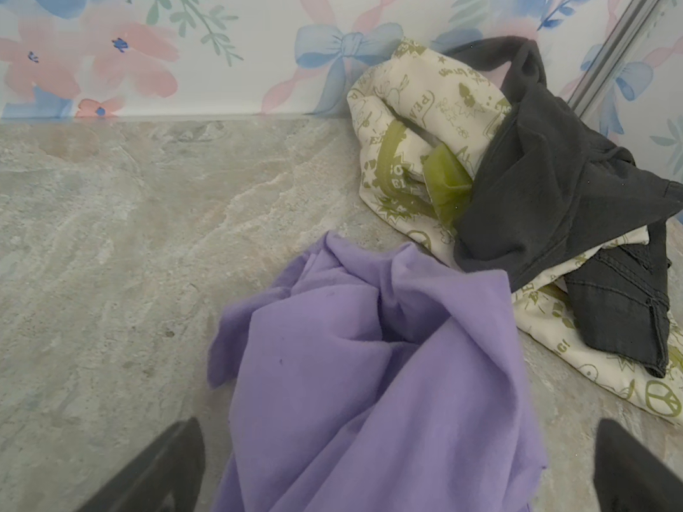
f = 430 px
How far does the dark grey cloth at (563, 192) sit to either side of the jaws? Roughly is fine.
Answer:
Right 0.15 m
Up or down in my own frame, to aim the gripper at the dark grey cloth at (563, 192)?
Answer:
Down
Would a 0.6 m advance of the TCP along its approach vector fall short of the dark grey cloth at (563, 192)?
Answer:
No
